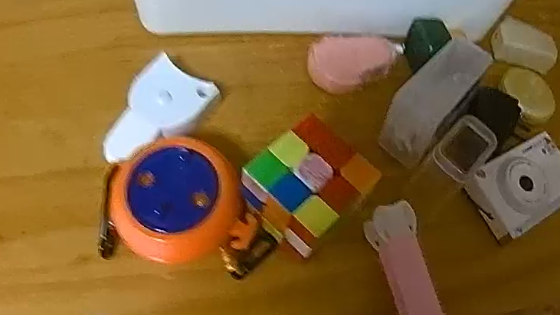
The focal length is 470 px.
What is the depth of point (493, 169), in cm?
31.0
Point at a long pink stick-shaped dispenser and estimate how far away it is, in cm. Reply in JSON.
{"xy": [411, 280], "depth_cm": 26.7}
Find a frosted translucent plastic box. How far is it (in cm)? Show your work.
Location: (430, 96)
Endpoints: (407, 80), (451, 112)
Span in pixels = √((451 − 407)² + (112 − 80)²) = 54 px
True span ≈ 3.4 cm
Depth = focal length × true span / span in pixels = 470 × 3.4 / 54 = 29.6 cm
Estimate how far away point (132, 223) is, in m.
0.240
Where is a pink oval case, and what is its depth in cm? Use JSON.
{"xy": [351, 62], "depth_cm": 33.5}
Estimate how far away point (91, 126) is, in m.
0.295
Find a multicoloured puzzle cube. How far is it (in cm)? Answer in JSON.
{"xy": [312, 184], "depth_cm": 24.5}
